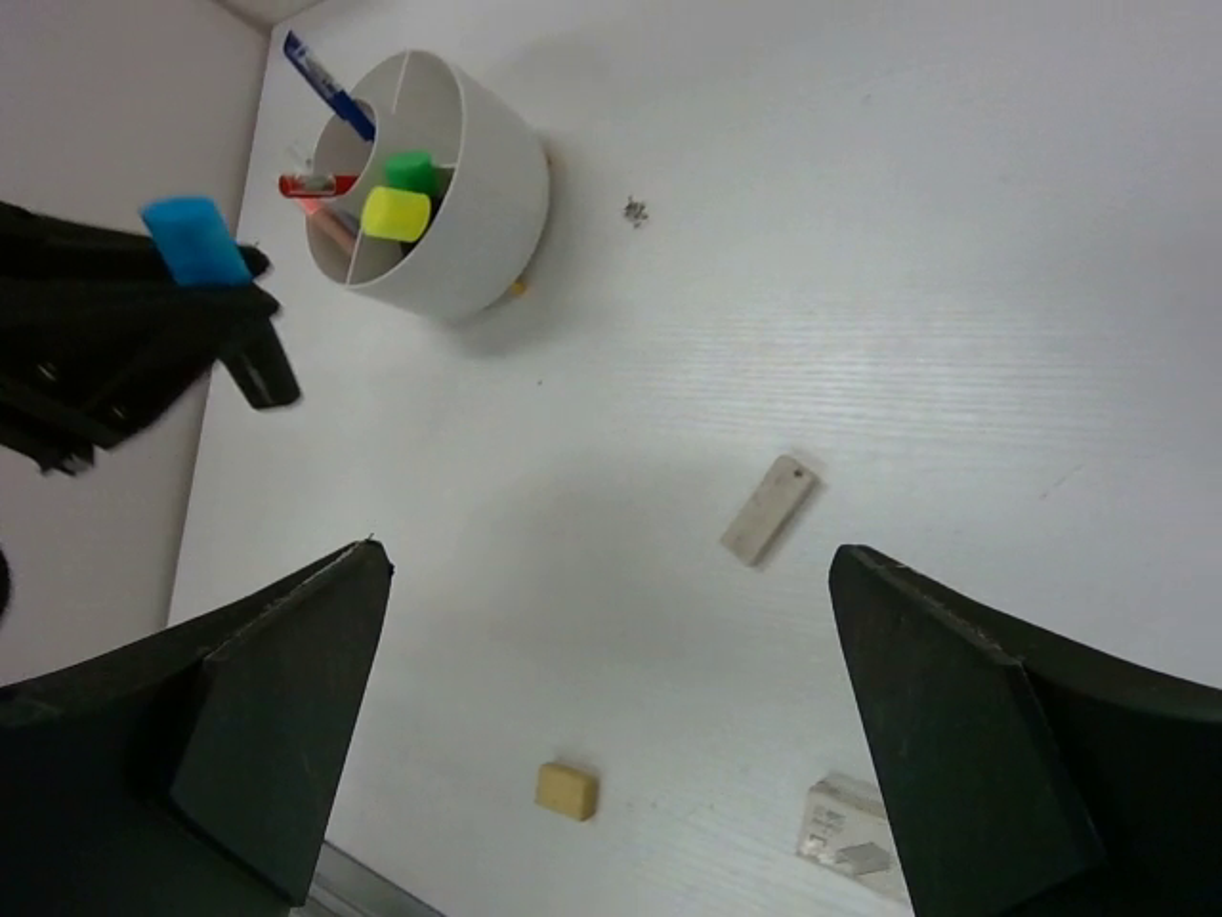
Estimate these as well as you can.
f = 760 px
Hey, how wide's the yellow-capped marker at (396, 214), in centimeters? About 3.5 centimeters.
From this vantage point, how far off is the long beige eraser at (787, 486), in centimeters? About 35.5 centimeters.
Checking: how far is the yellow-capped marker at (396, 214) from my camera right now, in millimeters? About 387 millimeters.
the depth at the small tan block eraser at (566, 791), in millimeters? About 401 millimeters.
